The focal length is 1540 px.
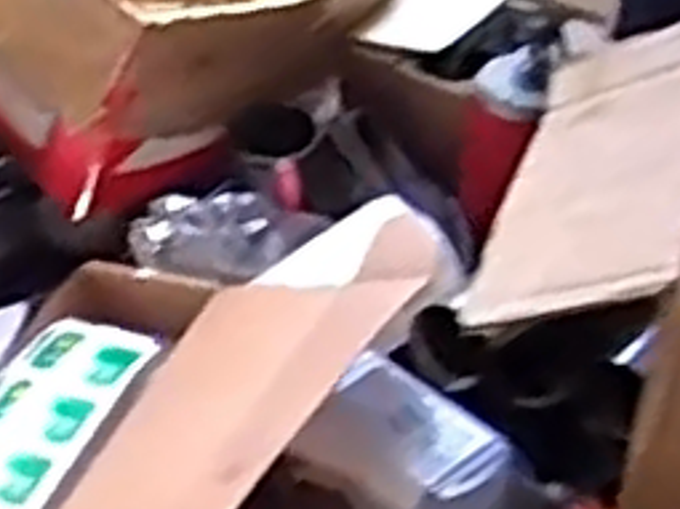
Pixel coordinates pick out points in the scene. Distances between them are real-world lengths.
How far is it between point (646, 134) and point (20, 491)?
480 mm

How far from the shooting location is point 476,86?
1211 millimetres

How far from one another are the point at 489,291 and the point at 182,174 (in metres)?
0.360

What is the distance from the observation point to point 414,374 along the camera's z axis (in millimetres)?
1094

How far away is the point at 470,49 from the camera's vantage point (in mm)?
1331

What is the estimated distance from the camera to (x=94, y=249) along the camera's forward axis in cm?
129.3

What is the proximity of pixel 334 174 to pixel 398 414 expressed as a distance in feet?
1.004

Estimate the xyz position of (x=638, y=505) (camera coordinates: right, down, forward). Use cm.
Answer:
(18.4, 15.6, 97.8)

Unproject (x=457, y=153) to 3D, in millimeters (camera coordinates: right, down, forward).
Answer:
(95, -83, 1300)

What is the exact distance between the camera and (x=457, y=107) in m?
1.279

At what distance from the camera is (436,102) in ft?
4.245

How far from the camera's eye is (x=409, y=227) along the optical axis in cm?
107.8

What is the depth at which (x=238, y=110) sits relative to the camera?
1228 mm

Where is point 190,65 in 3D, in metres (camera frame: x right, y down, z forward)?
(-0.114, -0.145, 1.179)

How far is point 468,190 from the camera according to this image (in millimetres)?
1253
